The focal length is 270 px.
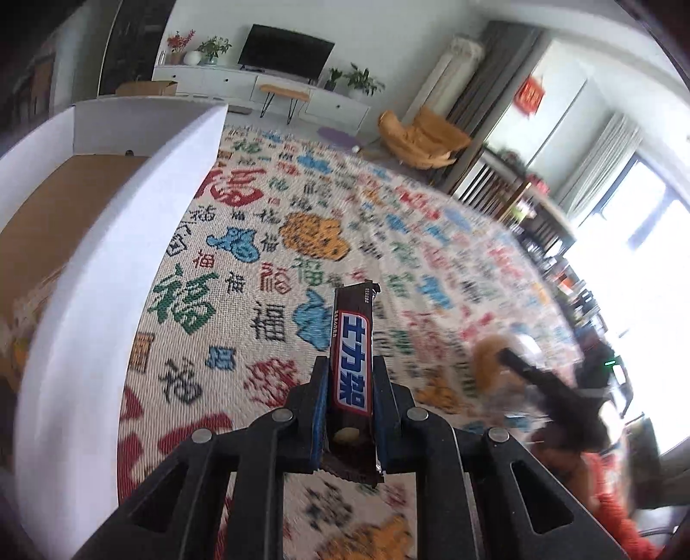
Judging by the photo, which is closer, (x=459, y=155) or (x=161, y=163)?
(x=161, y=163)

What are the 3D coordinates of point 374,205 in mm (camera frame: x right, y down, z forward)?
(43, -158, 443)

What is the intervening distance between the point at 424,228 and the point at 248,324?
38.2 cm

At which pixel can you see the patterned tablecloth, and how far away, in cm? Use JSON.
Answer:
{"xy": [302, 241], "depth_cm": 30.6}

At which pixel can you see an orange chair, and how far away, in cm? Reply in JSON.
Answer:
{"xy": [423, 134], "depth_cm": 204.8}

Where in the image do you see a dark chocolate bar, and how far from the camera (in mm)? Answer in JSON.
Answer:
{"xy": [352, 366], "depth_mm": 106}

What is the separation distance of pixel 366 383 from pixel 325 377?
1.6cm

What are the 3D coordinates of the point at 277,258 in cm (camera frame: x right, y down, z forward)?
(-7.6, -4.1, 27.4)

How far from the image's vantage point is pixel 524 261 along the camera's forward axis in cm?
69.4

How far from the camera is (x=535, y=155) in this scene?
210.6cm

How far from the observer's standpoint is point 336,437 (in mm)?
88

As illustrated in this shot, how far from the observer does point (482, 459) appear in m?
0.061

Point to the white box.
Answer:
(108, 267)

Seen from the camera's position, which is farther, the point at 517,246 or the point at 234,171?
the point at 517,246

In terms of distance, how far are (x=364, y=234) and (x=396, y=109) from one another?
2809 mm

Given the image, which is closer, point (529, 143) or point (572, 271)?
point (572, 271)

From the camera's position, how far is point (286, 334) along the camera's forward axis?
224 millimetres

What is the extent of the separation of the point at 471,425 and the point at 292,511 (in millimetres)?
199

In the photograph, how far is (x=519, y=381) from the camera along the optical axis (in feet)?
0.748

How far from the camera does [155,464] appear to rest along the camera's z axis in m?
0.112

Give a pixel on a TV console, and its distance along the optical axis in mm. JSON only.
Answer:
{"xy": [237, 84], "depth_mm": 1752}

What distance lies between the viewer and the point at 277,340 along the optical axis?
0.709 feet
